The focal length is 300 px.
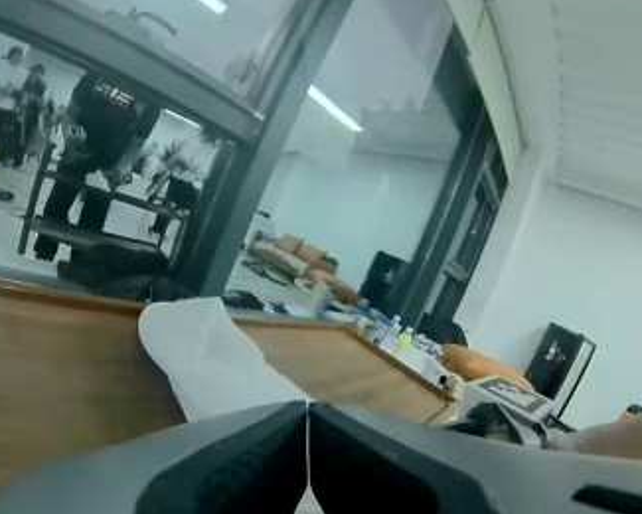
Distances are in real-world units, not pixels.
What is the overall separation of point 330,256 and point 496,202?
6.669 ft

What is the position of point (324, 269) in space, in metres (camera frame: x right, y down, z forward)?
(0.023, 0.072, 1.667)

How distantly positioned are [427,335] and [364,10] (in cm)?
220.8

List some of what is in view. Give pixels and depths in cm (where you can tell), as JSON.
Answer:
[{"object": "chair", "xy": [38, 372], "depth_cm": 16.4}, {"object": "slipper", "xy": [194, 350]}]

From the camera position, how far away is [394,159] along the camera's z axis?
1689 mm

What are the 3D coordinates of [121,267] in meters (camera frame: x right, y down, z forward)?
(-0.601, 0.032, 0.791)

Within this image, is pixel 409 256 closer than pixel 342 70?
No

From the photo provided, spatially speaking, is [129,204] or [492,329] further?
[492,329]

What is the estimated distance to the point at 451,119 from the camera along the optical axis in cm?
198.2

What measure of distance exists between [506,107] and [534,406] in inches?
103.72

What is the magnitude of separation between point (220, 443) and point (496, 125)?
257.3 centimetres

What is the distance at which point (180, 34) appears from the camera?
1.964 ft

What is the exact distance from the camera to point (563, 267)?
2.91 metres

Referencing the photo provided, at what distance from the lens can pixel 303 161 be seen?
1.24 meters

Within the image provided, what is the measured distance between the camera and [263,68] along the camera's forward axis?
0.77 m

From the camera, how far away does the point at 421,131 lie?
5.839 ft

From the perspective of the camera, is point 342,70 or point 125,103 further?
point 342,70

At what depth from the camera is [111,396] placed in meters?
0.19
